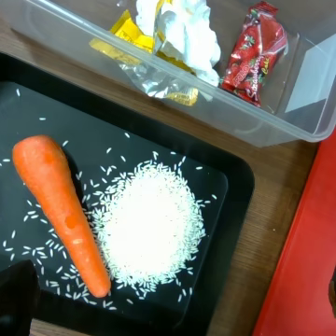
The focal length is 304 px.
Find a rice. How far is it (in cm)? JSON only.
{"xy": [149, 224], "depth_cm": 29.7}
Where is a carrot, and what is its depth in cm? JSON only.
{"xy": [61, 210], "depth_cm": 25.2}
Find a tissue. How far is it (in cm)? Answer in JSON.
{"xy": [187, 23], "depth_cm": 29.1}
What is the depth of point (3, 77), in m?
0.273
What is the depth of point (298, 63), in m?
0.353
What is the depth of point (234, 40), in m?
0.344
